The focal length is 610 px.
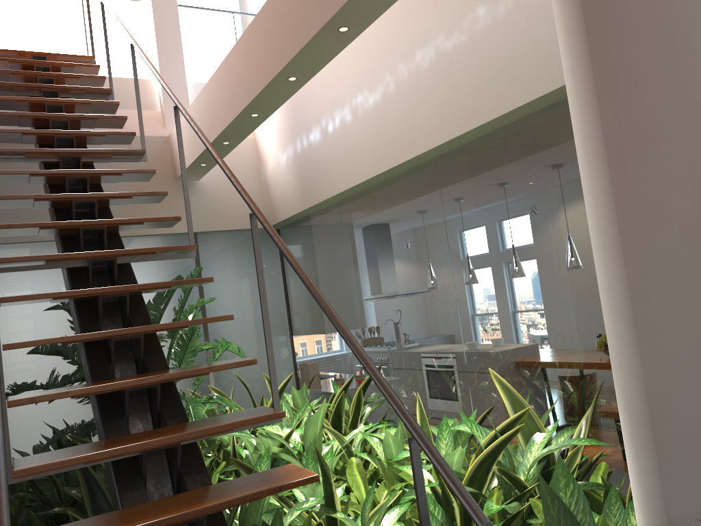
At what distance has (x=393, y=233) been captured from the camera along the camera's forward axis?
393 centimetres

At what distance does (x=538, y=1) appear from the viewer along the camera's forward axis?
8.43ft

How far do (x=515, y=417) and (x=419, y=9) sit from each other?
221 cm

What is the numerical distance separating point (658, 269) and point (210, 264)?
14.1 ft

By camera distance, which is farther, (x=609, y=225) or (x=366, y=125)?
(x=366, y=125)

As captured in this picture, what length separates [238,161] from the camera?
5.36 metres

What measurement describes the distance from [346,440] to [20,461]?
1705 millimetres

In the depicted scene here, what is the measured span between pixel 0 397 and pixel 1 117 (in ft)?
9.46

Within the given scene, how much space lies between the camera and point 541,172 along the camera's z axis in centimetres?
282

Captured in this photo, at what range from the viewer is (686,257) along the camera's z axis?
1311 millimetres

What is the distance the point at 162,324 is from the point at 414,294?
193 centimetres

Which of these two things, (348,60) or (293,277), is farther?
(293,277)

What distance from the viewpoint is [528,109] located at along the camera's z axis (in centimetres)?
278

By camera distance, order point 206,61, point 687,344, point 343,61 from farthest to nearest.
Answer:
point 206,61 > point 343,61 > point 687,344

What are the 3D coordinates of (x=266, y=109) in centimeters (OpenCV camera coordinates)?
(-50, -91, 362)

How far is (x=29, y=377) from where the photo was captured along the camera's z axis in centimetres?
445

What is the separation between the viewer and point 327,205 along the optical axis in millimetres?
4628

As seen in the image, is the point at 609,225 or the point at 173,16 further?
the point at 173,16

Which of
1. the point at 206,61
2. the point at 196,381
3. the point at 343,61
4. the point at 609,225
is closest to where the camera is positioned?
the point at 609,225

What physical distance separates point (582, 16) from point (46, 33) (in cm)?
599

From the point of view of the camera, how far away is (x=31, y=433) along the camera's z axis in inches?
174

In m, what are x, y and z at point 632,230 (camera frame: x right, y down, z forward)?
(0.63, -0.07, 1.37)

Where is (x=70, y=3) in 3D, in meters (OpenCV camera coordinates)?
(-2.85, -2.65, 6.18)
